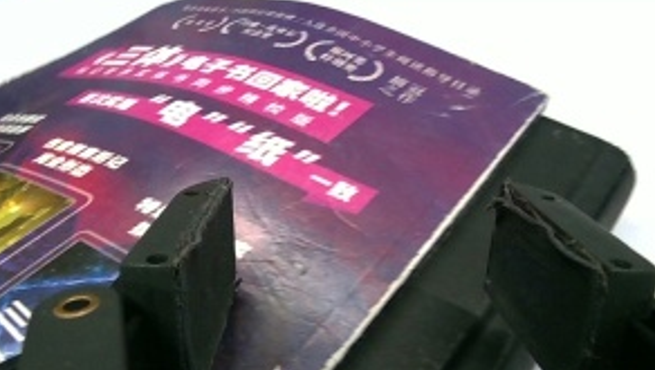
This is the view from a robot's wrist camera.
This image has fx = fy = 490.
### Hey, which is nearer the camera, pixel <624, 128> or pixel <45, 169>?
Pixel <45, 169>, I think.

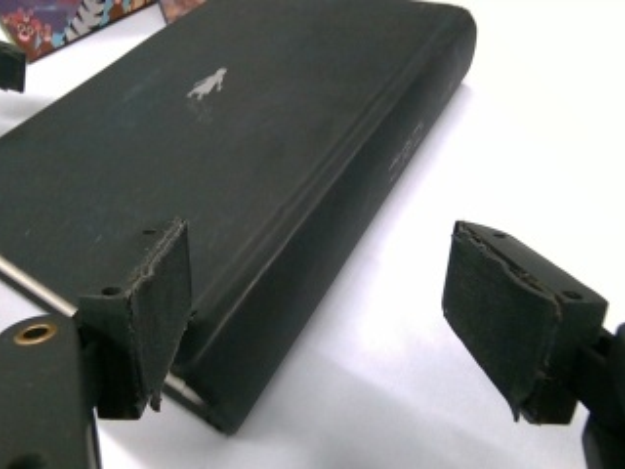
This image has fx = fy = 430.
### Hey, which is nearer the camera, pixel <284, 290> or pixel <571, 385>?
Pixel <571, 385>, I think.

